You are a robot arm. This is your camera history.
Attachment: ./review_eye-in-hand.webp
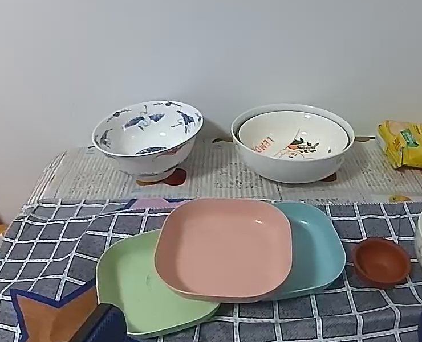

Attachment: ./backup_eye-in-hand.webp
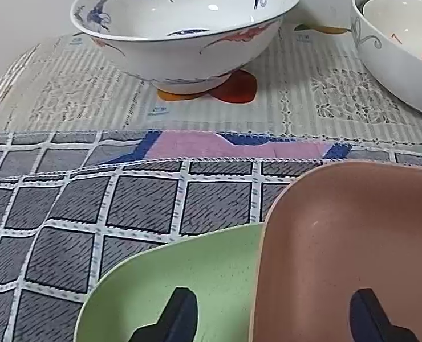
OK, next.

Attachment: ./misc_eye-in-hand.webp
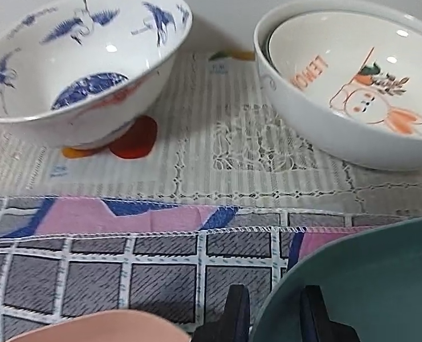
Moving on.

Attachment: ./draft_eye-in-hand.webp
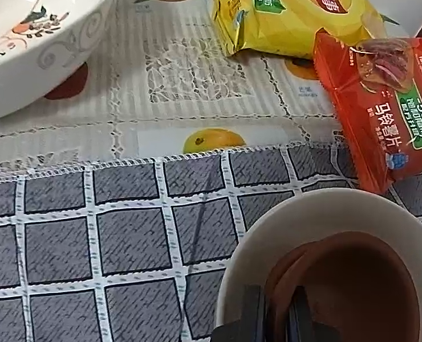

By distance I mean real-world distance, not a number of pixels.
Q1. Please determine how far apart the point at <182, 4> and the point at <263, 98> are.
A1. 144 mm

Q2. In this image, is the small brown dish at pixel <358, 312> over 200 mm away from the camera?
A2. no

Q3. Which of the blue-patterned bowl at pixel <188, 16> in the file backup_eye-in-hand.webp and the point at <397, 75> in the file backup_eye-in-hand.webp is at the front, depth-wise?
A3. the point at <397, 75> in the file backup_eye-in-hand.webp

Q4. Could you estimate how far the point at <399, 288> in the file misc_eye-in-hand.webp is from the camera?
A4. 117 mm

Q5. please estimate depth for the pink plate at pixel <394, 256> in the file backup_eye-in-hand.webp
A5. 144 mm

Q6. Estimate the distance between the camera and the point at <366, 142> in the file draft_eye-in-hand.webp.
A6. 199 mm

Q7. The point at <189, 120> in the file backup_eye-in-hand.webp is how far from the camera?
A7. 261 mm

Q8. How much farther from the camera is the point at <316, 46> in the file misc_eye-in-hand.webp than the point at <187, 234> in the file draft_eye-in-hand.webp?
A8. 114 mm

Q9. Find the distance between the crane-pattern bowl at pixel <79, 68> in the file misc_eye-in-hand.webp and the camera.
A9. 305 mm

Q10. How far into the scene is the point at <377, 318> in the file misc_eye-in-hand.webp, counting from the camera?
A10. 114 mm

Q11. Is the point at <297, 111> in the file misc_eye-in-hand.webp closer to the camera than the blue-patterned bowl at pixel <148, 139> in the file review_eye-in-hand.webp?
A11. yes

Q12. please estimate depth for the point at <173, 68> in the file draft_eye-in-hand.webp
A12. 261 mm

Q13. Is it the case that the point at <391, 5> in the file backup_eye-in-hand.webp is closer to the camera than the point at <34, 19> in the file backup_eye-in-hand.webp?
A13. yes

